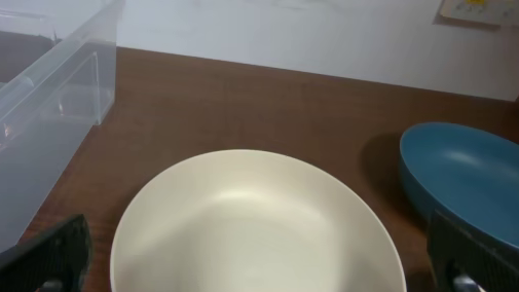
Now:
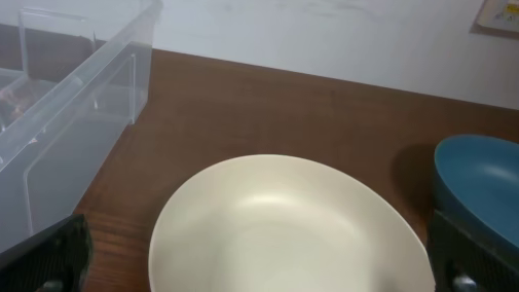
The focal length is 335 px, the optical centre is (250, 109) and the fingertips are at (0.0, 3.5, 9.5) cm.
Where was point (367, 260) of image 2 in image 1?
[336, 251]
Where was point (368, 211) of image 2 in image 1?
[337, 202]
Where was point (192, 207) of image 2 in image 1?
[158, 206]
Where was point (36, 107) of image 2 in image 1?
out of view
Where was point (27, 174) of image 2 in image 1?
out of view
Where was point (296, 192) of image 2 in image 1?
[265, 186]
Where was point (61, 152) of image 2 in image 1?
[15, 156]
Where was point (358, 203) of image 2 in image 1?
[327, 194]
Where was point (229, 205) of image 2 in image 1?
[196, 202]
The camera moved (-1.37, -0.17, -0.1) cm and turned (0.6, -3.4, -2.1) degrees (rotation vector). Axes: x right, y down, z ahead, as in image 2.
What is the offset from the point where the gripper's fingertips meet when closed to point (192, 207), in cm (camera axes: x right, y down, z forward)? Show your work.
Match in image 1: (158, 206)
Lens distortion: small
Without the rotation = (158, 206) rotated by (-0.6, 3.4, 2.1) degrees = (175, 205)
Shift in x = 175 − 192 = -17 px
Pixels from centre = 175 − 250 = -75 px
Depth = (focal length × move right − pixels from centre × move ahead) ÷ shift = (335 × (-1.37) − (-75) × (-0.1)) ÷ (-17) = (-458.95 − 7.5) ÷ (-17) = -466.45 ÷ (-17) = 27.4 cm
Right of the camera = (x − centre x) × depth ÷ focal length = (192 − 250) × 27.4 ÷ 335 = -4.7 cm
Down from the camera = (y − centre y) × depth ÷ focal length = (207 − 109) × 27.4 ÷ 335 = 8.0 cm
Offset = (right, down, depth) − fingertips = (-4.7, 8.0, 27.4) − (0.0, 3.5, 9.5) = (-4.7, 4.5, 17.9) cm
If I closed now, would that point be between the fingertips? no
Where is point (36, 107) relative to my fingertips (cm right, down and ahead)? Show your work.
Match in image 1: out of view, so can't triangulate
Depth ≈ 18.8 cm
Right of the camera ≈ -12.2 cm
Down from the camera ≈ -0.1 cm
Offset = (right, down, depth) − fingertips = (-12.2, -0.1, 18.8) − (0.0, 3.5, 9.5) = (-12.2, -3.6, 9.3) cm
If I closed now, would that point be between the fingertips? no
